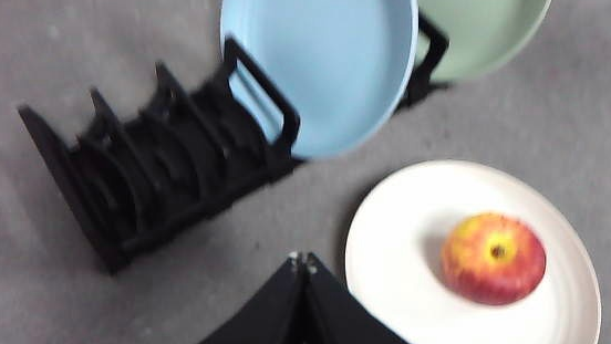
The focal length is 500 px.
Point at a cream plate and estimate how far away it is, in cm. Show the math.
Pixel: (401, 223)
Opposite edges: (345, 259), (592, 267)
Span in the image = sqrt((592 - 345)^2 + (267 - 259)^2) = 247 px
Physical span ≈ 19.7 cm
Depth = focal length * physical span / span in the image = 500 * 19.7 / 247 = 39.9 cm
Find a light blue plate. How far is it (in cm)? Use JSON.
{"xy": [320, 4], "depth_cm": 41.9}
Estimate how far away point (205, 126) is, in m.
0.386
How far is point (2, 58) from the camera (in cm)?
48.5
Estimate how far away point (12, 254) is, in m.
0.390
